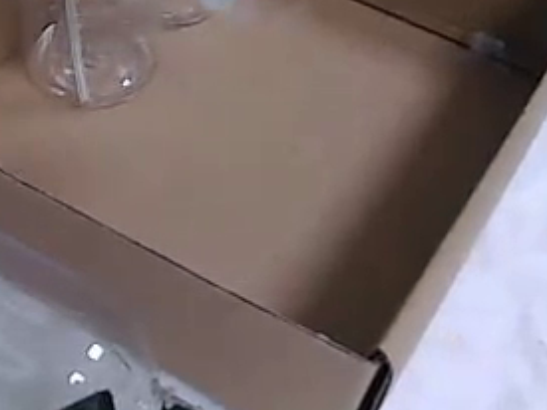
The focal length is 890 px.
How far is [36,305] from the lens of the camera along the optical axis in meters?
0.23

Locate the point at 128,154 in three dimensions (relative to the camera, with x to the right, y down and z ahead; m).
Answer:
(-0.043, -0.015, 0.266)

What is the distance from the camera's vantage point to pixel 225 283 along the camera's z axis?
0.24 m

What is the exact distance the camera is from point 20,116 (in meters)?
0.27

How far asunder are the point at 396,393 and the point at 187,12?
0.477 feet

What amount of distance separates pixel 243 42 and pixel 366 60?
40mm

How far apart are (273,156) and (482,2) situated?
0.08m

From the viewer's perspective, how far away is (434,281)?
195 millimetres

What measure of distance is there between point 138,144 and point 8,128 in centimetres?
3.9

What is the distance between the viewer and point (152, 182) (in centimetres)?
26.1

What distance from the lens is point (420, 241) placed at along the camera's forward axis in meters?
0.26

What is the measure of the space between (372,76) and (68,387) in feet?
0.47

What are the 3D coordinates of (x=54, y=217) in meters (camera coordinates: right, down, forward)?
(-0.050, 0.003, 0.201)

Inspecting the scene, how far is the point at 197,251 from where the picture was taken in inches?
9.72

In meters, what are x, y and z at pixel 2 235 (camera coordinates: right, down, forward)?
(-0.069, 0.008, 0.224)

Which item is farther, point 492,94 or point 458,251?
point 492,94

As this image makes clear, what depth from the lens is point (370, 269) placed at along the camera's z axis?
25.1 centimetres

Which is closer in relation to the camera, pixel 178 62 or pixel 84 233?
pixel 84 233

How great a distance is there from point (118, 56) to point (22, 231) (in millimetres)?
89

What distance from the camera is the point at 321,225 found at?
259 millimetres

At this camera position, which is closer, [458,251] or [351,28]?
[458,251]
